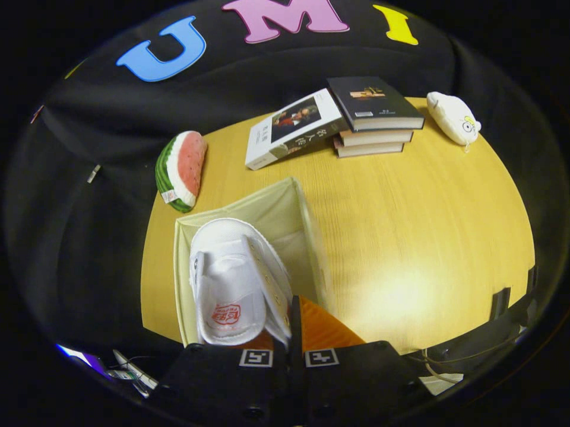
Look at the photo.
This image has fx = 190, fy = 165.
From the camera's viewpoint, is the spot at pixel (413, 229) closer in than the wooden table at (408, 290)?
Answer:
No
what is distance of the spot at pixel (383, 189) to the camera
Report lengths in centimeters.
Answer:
Approximately 37.2 cm.
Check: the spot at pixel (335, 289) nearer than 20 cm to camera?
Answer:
No
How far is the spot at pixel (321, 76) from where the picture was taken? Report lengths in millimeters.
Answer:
507 mm from the camera.
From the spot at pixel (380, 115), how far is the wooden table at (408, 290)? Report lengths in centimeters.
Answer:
~38.8 cm
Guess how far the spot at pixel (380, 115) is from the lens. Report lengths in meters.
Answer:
Roughly 0.305 m from the viewpoint.
